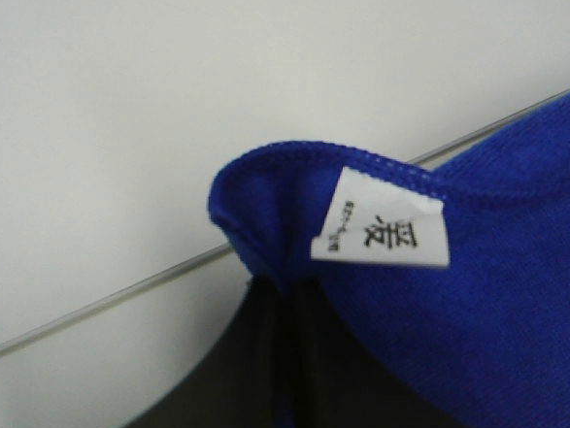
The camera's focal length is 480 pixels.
<question>Distance between the spot at 395,94 and the spot at 554,334 please
A. 6 cm B. 12 cm C. 3 cm D. 24 cm</question>
<answer>B</answer>
<question>depth from camera for the spot at 18,233
A. 56 cm B. 18 cm C. 39 cm D. 27 cm</question>
<answer>B</answer>
<question>Is the spot at 554,334 farther from the camera than the spot at 395,94?
A. No B. Yes</question>
<answer>A</answer>
<question>distance from the spot at 185,135 to the spot at 362,90?
A. 8 cm B. 14 cm</question>
<answer>A</answer>
<question>Compared with the spot at 35,403, is the spot at 362,90 closer to the camera?
A. Yes B. No</question>
<answer>B</answer>
